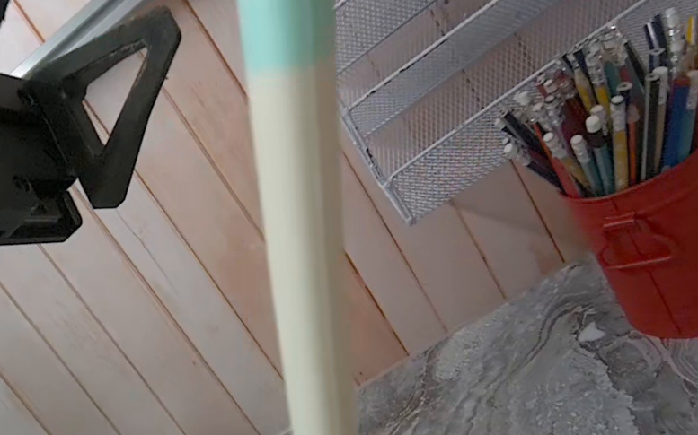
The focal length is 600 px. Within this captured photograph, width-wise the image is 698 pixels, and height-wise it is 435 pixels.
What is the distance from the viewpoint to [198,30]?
0.582 m

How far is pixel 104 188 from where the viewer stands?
0.232 metres

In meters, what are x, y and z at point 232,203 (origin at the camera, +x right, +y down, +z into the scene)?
(-0.126, -0.013, 0.623)

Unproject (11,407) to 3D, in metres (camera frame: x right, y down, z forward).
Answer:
(-0.406, 0.213, 0.642)

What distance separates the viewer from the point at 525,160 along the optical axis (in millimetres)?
451

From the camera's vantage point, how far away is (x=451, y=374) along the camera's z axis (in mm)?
555

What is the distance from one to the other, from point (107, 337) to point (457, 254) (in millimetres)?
396

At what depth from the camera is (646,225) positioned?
42.7cm

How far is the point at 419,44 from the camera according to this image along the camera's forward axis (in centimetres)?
58.6

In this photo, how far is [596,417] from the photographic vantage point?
0.436 meters

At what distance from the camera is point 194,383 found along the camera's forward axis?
0.672m

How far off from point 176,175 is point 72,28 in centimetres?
16.3

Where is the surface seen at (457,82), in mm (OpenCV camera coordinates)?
(86, -105, 565)

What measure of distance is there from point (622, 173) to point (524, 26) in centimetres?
19.9

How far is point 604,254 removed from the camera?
0.454 m

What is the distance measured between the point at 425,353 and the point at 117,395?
1.168ft

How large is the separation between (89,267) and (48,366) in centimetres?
13.0

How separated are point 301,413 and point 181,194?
57.1cm
